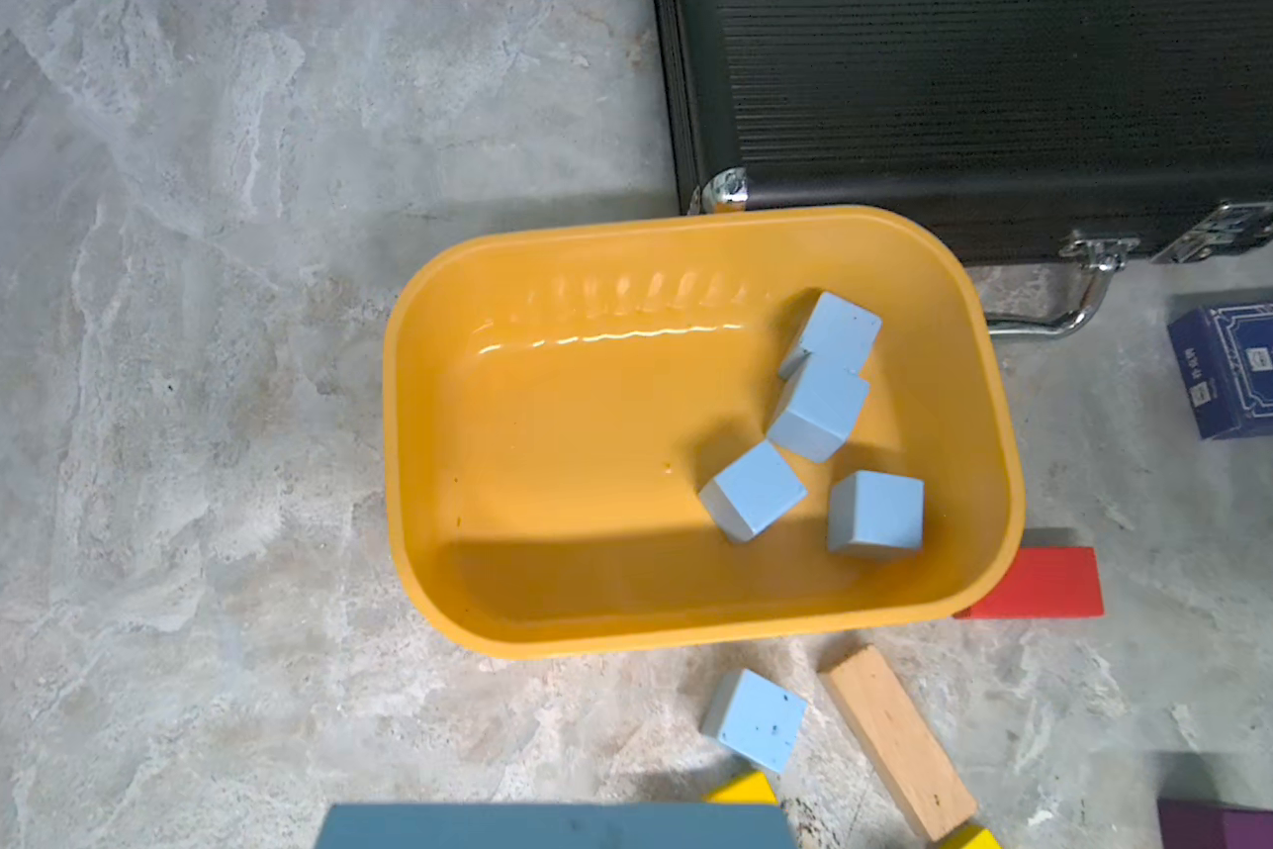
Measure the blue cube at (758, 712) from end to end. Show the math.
Physical size ≈ 3.0 cm
Edge pixels: (738, 752), (773, 683)
Size in pixels = √((773 - 738)² + (752 - 683)²) = 77 px
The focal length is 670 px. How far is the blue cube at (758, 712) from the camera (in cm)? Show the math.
Distance from the camera = focal length · physical size / size in pixels = 670 · 3.0 / 77 = 26.1 cm
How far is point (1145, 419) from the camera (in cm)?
33.2
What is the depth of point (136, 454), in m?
0.327
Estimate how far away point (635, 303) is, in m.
0.318
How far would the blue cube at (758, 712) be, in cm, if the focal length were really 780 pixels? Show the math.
Distance from the camera = focal length · physical size / size in pixels = 780 · 3.0 / 77 = 30.4 cm
